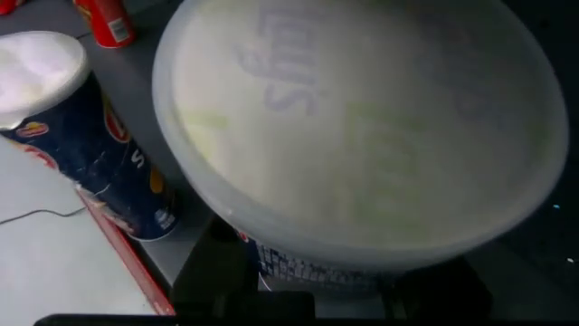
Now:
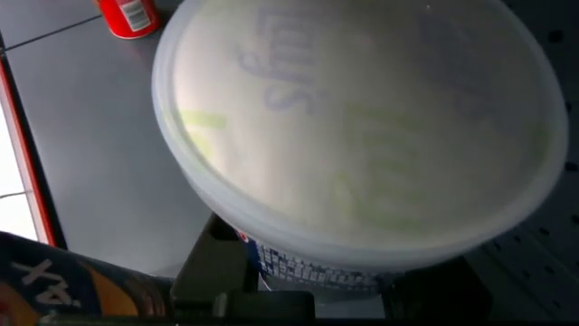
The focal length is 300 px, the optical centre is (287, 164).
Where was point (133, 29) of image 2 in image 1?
[116, 40]
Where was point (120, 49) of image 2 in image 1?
[108, 59]
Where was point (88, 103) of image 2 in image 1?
hidden
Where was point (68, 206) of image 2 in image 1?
hidden
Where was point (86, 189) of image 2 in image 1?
hidden
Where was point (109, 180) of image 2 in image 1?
hidden
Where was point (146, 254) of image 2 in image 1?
hidden
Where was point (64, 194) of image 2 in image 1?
hidden
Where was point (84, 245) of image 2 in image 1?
hidden
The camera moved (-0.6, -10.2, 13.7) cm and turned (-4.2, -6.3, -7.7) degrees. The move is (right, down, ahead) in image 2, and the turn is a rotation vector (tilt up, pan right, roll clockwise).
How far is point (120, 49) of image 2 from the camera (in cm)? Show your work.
Same point in image 1: (108, 59)
Lens distortion: small
Corrected for the turn = (108, 59) rotated by (4.2, 6.3, 7.7) degrees = (162, 20)
Shift in x = 162 - 120 = 42 px
Pixels from centre = 162 - 287 = -125 px
Depth = (focal length * move right - pixels from centre * move ahead) / shift = (300 * (-0.6) - (-125) * 13.7) / 42 = (-180 - (-1712.5)) / 42 = 1532.5 / 42 = 36.5 cm
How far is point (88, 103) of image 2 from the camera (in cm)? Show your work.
Same point in image 1: hidden, so can't triangulate
Estimated depth ~ 32.4 cm
